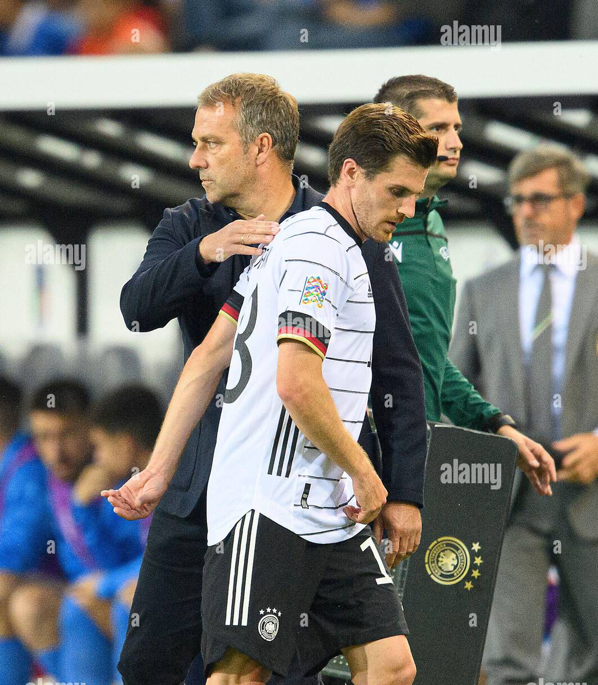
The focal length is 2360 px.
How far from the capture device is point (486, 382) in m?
7.72

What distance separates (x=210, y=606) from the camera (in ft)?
13.5

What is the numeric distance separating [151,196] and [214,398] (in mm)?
4031

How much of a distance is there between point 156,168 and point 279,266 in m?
4.76

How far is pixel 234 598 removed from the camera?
4.06 metres

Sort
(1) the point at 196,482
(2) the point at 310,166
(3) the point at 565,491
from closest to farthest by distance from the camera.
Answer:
(1) the point at 196,482
(3) the point at 565,491
(2) the point at 310,166

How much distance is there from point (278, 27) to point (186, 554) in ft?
17.5

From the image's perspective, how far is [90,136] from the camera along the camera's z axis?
29.7ft

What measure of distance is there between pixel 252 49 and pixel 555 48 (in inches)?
53.8

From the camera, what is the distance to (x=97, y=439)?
8289 millimetres

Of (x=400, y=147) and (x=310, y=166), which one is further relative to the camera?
(x=310, y=166)

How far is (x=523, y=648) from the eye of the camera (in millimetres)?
7482

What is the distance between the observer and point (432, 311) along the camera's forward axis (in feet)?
18.4

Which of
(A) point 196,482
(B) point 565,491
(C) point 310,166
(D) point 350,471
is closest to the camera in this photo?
(D) point 350,471

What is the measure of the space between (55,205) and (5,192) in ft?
0.73

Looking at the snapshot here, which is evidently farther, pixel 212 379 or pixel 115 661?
pixel 115 661

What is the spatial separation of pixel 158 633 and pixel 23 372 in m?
4.05

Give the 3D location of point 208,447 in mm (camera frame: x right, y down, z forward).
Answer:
(-185, 214, 4831)

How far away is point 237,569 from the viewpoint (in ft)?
13.3

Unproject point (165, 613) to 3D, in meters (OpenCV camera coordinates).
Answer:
(-0.28, 0.57, 4.94)

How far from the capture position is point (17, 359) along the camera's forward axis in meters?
8.95

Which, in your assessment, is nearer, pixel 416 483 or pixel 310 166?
pixel 416 483

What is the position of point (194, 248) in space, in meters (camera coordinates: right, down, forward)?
(-0.21, -0.19, 4.65)
